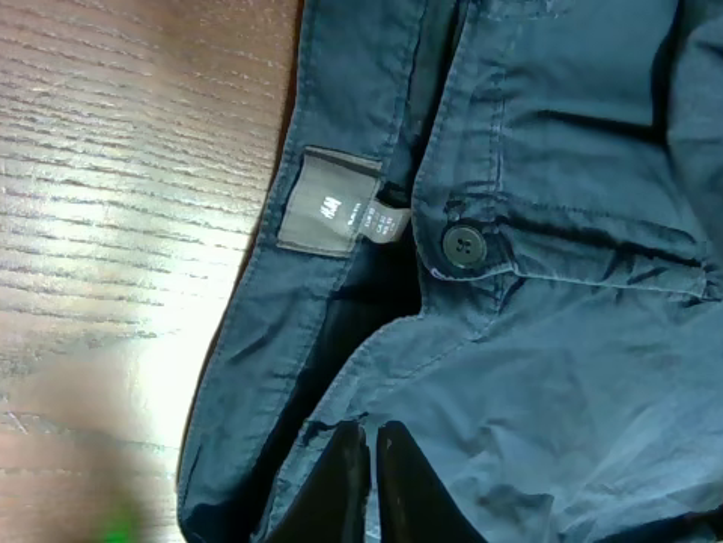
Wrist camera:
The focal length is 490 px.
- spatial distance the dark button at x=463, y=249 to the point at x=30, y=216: 14.8 cm
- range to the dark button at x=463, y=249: 18.3 cm
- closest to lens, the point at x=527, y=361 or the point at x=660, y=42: The point at x=660, y=42
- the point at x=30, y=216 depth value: 16.1 cm
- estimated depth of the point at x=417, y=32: 16.5 cm
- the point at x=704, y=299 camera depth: 26.1 cm
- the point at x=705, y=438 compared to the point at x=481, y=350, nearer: The point at x=481, y=350
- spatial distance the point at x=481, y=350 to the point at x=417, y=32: 14.9 cm
